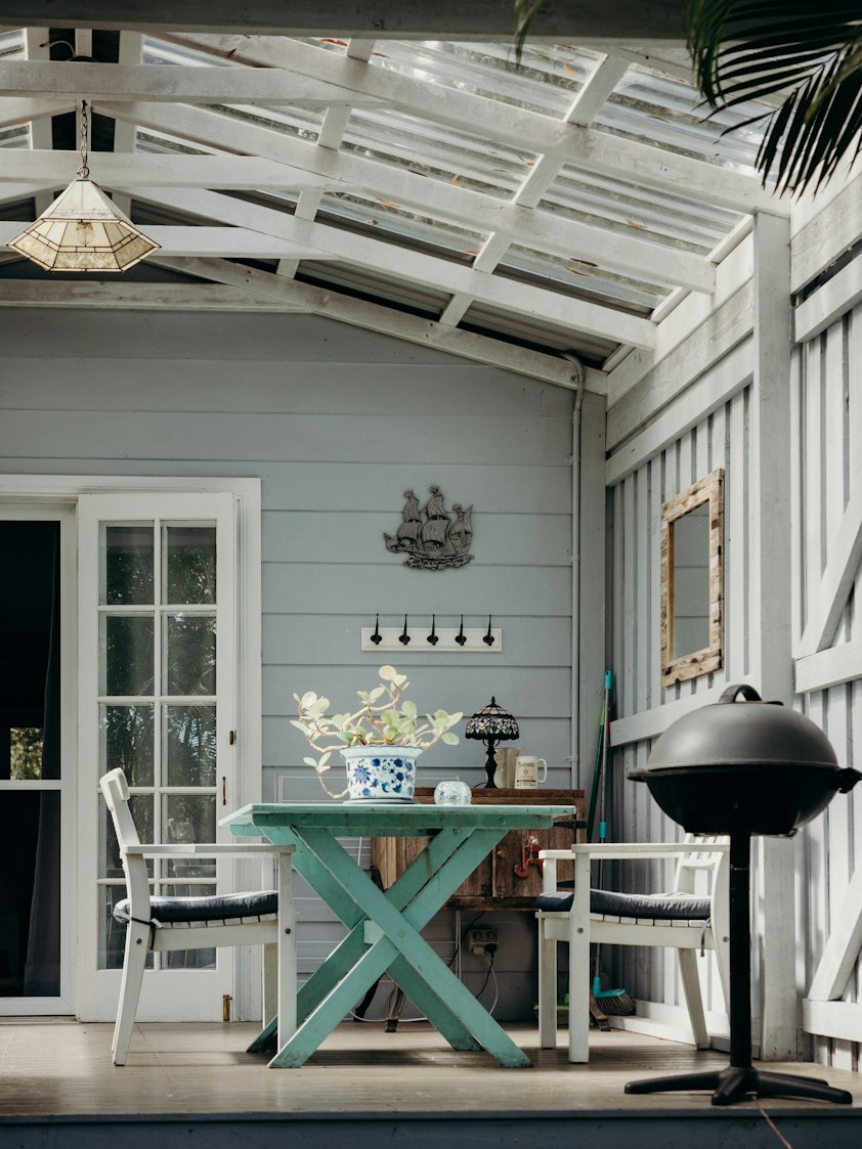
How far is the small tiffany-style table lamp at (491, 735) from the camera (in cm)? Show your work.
Endpoints: (493, 696), (488, 788)
True size: about 40.2 cm
Size in pixels = sqrt((493 - 488)^2 + (788 - 696)^2) = 92 px
Focal length: about 1590 px
Distance = focal length * true size / size in pixels = 1590 * 40.2 / 92 = 694.8 cm
